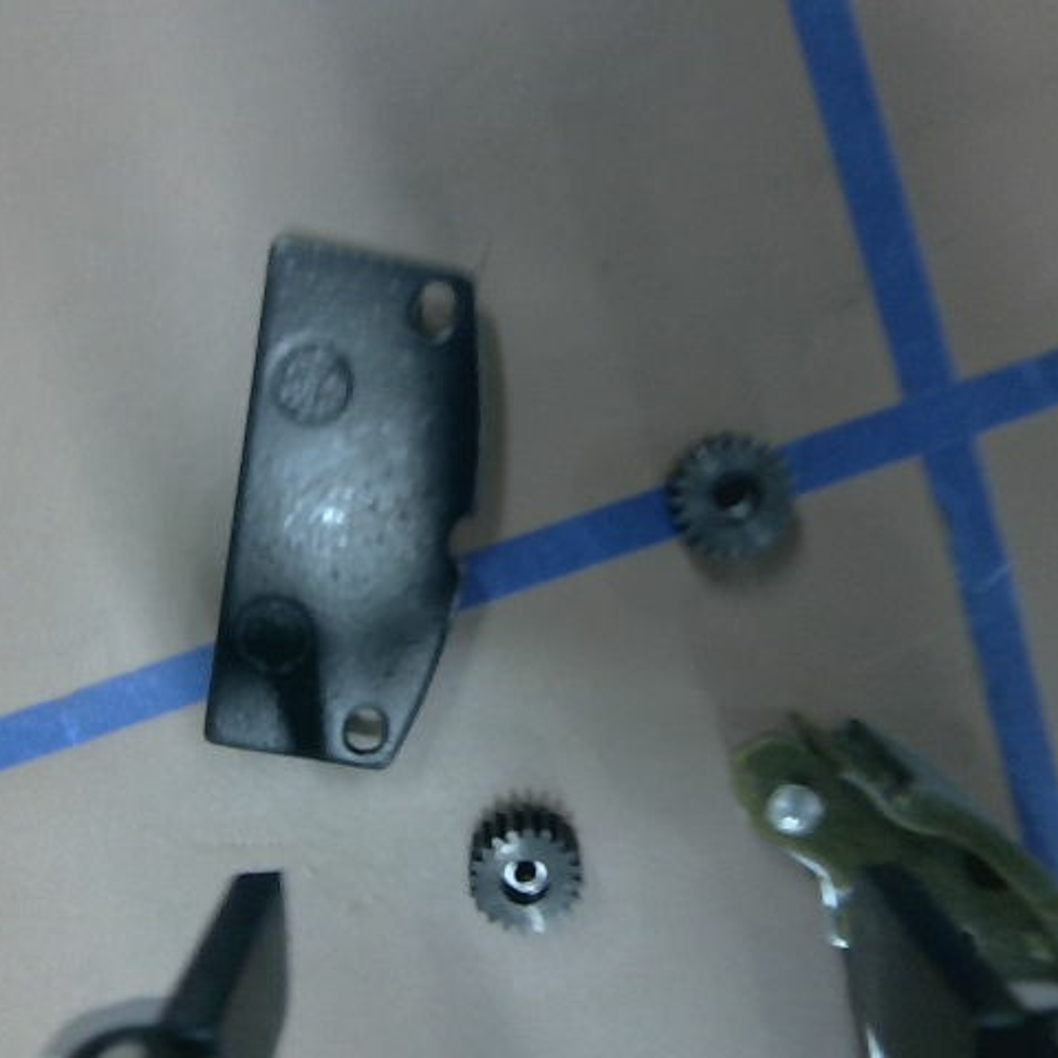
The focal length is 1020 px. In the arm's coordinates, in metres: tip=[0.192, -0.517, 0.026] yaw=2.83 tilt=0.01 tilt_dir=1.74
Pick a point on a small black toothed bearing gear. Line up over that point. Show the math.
Small black toothed bearing gear: pixel (730, 486)
Where the gripper would land: (550, 815)
Gap right in the picture ≈ 0.032 m
Gap up in the picture ≈ 0.063 m
Picture right, in the arm's axes = (cos(yaw), sin(yaw)) = (cos(2.83), sin(2.83)) = (-0.952, 0.307)
Picture up, in the arm's axes = (-sin(yaw), cos(yaw)) = (-0.307, -0.952)
Move = gap right × picture right + gap up × picture up = 0.032 × (-0.952, 0.307) + 0.063 × (-0.307, -0.952) = (-0.050, -0.050) m
Target = tip + move = (0.192, -0.517) + (-0.050, -0.050) = (0.142, -0.567) m
Distance to move = √((-0.050)² + (-0.050)²) = 0.071 m
Lined up already (within 0.02 m)? 0.071 ≥ 0.02, so no
